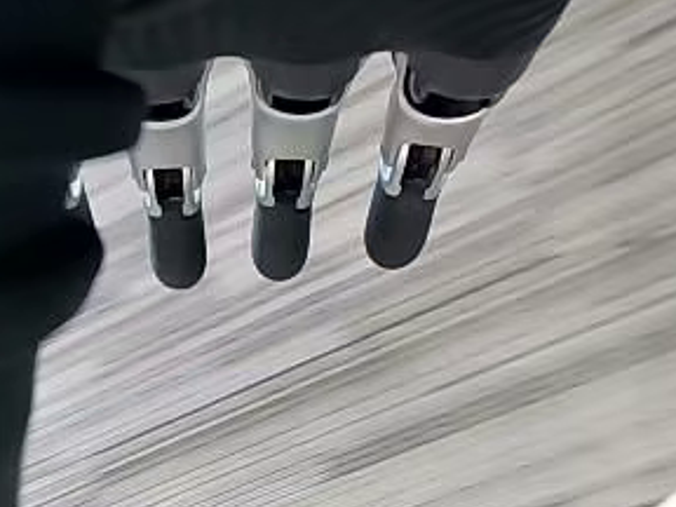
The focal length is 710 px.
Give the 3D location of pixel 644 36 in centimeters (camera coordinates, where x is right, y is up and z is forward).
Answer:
(24.3, 17.3, 63.8)

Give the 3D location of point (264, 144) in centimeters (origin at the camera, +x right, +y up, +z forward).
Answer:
(-1.8, 2.6, 17.2)

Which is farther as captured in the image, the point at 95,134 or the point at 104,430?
the point at 104,430

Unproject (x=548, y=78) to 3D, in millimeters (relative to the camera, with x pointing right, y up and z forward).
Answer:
(173, 144, 647)

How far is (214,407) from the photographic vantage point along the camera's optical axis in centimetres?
64.8

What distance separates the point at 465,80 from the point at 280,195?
0.223 feet

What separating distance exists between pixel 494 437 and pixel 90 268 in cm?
55.7

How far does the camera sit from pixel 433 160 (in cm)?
16.8

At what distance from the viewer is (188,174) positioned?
161 mm

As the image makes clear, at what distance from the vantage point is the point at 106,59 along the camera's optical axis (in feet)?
0.196

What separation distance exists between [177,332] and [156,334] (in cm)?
2.4

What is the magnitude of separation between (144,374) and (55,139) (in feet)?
2.154

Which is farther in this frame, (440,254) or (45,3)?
(440,254)

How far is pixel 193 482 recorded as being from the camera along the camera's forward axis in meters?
0.633

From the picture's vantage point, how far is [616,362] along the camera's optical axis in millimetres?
572

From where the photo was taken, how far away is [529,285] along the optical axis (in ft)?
1.978

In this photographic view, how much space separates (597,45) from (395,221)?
1.725 ft

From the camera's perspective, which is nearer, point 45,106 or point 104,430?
point 45,106

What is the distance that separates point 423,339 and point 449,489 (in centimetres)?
12.5

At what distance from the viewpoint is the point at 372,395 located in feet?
2.015

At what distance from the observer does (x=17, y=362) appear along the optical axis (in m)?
0.058
